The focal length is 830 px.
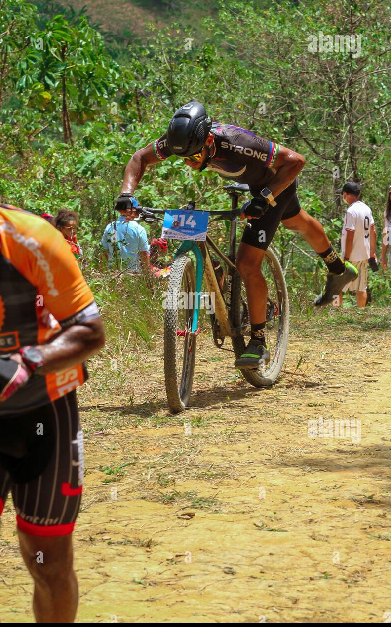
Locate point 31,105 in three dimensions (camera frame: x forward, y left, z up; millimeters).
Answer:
(14250, 2806, 3552)

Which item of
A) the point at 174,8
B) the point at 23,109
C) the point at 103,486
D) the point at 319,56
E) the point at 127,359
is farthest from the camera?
the point at 174,8

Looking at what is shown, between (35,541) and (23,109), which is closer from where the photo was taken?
(35,541)

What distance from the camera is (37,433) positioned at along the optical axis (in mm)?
2371

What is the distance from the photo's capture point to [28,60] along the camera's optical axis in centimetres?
1365

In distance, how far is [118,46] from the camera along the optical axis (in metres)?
50.8

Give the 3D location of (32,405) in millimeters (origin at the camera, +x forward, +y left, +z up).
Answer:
(2327, 456, -259)

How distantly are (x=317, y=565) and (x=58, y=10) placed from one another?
52909 mm

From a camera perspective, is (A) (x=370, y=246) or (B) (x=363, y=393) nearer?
(B) (x=363, y=393)

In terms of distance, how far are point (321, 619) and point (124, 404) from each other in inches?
133

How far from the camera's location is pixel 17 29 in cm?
1487

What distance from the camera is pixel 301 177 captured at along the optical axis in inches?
594

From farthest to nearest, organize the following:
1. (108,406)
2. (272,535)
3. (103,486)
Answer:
(108,406) → (103,486) → (272,535)

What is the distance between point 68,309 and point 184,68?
562 inches

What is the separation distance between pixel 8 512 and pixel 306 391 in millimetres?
2907

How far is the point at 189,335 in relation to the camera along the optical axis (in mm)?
5866

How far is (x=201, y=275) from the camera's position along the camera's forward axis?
5.87 m

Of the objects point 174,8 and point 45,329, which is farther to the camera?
point 174,8

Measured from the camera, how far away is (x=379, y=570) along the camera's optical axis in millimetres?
3345

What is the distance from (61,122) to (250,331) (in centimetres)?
1043

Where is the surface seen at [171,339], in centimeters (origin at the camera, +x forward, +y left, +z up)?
(545, 16, -17)

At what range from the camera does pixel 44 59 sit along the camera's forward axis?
43.8 feet

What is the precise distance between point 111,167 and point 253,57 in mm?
6932
